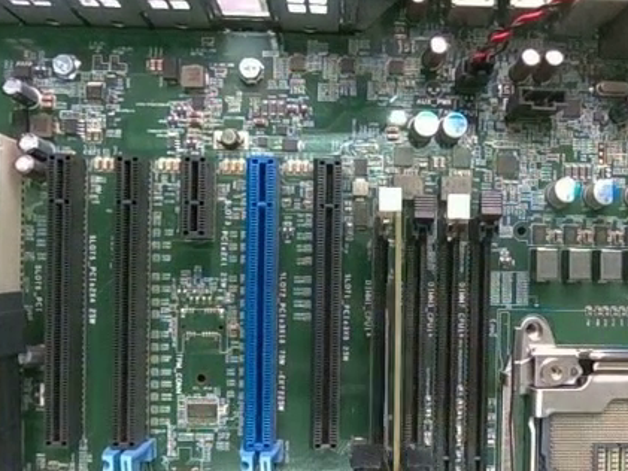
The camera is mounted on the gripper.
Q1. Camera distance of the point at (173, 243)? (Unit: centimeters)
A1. 19.3

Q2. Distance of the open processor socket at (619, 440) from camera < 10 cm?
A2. nope

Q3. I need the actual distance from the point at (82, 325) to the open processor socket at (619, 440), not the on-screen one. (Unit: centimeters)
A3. 17.8

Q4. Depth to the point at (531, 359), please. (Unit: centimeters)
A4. 18.3

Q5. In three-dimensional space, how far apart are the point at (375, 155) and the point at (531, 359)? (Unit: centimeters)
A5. 8.4

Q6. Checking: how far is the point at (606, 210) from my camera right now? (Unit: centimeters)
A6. 18.7

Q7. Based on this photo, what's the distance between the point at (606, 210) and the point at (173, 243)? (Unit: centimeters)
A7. 14.2

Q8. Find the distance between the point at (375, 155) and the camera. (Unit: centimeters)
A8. 19.2

